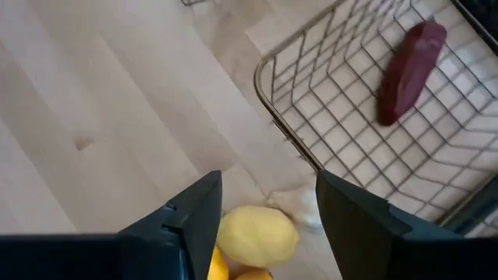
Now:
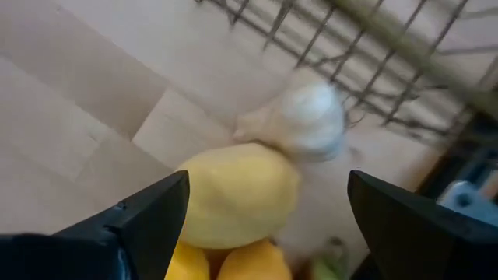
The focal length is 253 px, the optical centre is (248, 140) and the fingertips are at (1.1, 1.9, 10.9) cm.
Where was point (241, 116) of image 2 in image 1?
[274, 192]
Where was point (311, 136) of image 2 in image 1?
[312, 216]
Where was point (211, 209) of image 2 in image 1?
[248, 238]
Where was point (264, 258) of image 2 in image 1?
out of view
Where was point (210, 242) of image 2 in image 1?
[239, 257]
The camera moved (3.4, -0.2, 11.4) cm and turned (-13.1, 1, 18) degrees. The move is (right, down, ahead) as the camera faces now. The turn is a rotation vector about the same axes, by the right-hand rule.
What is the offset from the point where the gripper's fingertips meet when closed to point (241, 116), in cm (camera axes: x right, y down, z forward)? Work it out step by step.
Match in image 1: (274, 192)
Lens distortion: small
With the camera's turn undone = (274, 192) rotated by (13.1, -1, -18) degrees = (275, 125)
Shift in x = 275 − 241 = 34 px
Pixels from centre = 275 − 248 = 27 px
Depth = (focal length × move right − pixels from centre × move ahead) ÷ shift = (253 × 3.4 − 27 × 11.4) ÷ 34 = (860.2 − 307.8) ÷ 34 = 552.4 ÷ 34 = 16.2 cm
Right of the camera = (x − centre x) × depth ÷ focal length = (241 − 248) × 16.2 ÷ 253 = -0.4 cm
Down from the camera = (y − centre y) × depth ÷ focal length = (116 − 140) × 16.2 ÷ 253 = -1.5 cm
Offset = (right, down, depth) − fingertips = (-0.4, -1.5, 16.2) − (1.1, 1.9, 10.9) = (-1.5, -3.4, 5.3) cm
Between the fingers? no
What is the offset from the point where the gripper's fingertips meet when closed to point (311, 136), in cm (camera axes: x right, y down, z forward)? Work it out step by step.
Match in image 1: (312, 216)
Lens distortion: small
With the camera's turn undone = (312, 216) rotated by (13.1, -1, -18) degrees = (316, 135)
Shift in x = 316 − 311 = 5 px, too small to triangulate
Depth ≈ 13.0 cm
Right of the camera = (x − centre x) × depth ÷ focal length = (311 − 248) × 13.0 ÷ 253 = 3.2 cm
Down from the camera = (y − centre y) × depth ÷ focal length = (136 − 140) × 13.0 ÷ 253 = -0.2 cm
Offset = (right, down, depth) − fingertips = (3.2, -0.2, 13.0) − (1.1, 1.9, 10.9) = (2.1, -2.1, 2.1) cm
Between the fingers? no
